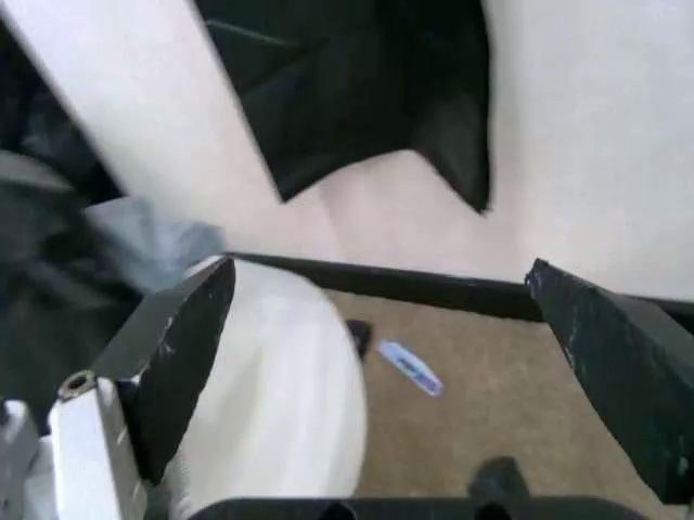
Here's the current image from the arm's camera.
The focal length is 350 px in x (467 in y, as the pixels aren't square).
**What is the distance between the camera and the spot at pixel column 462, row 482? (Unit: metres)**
0.431 m

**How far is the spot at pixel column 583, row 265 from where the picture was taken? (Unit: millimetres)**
404 mm

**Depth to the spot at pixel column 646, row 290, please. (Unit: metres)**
0.381 m

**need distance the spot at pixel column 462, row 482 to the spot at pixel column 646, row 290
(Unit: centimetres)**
26.4 cm

